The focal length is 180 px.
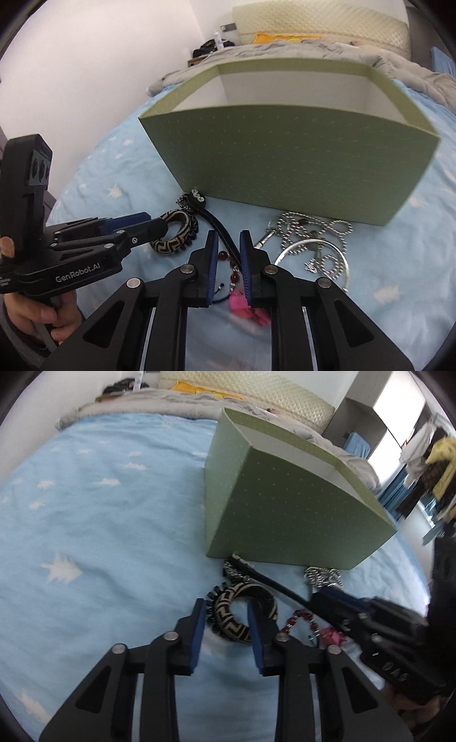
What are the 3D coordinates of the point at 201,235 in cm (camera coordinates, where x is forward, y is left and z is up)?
(16.4, 2.3, -4.3)

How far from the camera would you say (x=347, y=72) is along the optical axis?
0.149 metres

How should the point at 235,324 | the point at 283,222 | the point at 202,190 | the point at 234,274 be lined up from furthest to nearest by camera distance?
the point at 202,190
the point at 283,222
the point at 234,274
the point at 235,324

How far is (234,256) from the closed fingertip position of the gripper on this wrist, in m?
0.020

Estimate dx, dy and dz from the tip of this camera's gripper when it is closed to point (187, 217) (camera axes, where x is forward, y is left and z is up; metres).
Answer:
(0.032, 0.037, 0.011)

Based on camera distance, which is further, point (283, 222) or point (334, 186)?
point (283, 222)

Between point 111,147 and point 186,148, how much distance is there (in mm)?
406

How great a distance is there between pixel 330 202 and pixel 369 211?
0.040 metres

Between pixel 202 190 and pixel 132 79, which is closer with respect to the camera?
pixel 202 190

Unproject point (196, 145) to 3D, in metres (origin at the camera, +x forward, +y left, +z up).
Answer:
(0.134, 0.024, 0.036)

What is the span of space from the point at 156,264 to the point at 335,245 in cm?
16.8

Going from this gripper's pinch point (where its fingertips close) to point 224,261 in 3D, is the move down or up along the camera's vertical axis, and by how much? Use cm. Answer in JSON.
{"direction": "down", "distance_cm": 2.4}

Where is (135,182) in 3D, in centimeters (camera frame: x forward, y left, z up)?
(25.6, 14.6, 1.3)

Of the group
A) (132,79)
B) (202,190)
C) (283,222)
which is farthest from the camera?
(132,79)

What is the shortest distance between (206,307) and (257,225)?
104mm

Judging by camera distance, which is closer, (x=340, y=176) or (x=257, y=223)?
(x=340, y=176)

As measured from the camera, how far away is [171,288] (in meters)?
0.063

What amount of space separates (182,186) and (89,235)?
122 millimetres

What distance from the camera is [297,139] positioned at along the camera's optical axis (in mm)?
94

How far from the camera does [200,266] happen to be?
8.0 centimetres

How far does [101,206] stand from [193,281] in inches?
10.18

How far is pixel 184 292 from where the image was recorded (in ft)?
0.214

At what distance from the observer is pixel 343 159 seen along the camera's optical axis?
9.0 cm

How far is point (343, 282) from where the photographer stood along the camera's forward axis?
10.2cm

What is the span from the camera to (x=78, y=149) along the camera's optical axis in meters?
0.741

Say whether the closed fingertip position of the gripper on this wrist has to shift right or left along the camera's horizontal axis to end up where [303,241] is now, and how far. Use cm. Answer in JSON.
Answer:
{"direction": "right", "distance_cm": 6.4}

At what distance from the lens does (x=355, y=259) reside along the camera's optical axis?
110 millimetres
